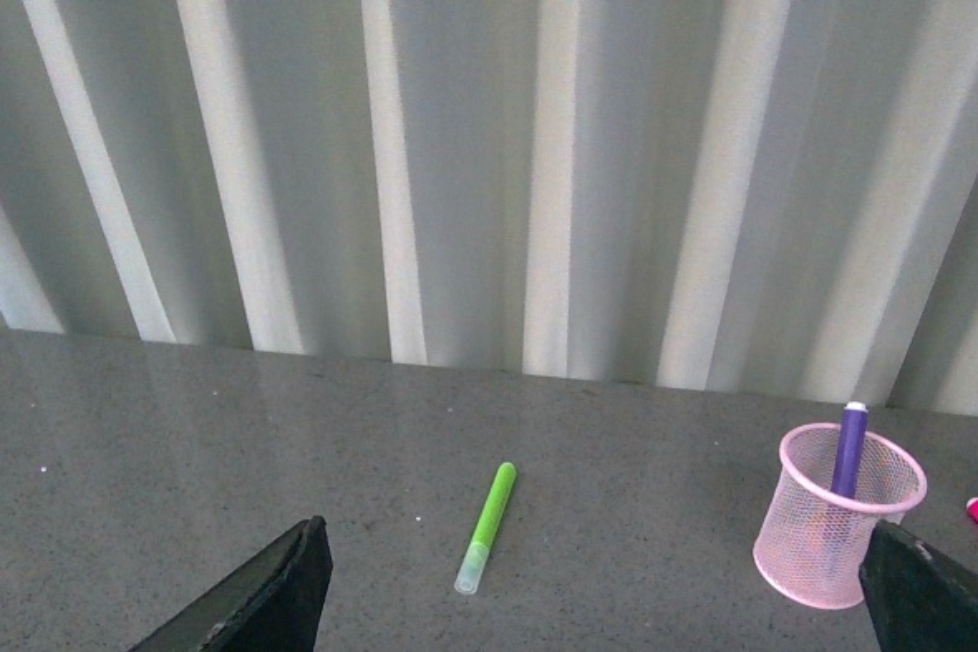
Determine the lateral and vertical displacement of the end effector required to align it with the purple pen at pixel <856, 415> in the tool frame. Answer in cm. It's 21.7 centimeters to the right and 16.2 centimeters down in the gripper's frame.
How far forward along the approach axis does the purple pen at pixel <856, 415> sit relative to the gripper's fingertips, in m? Around 0.311 meters to go.
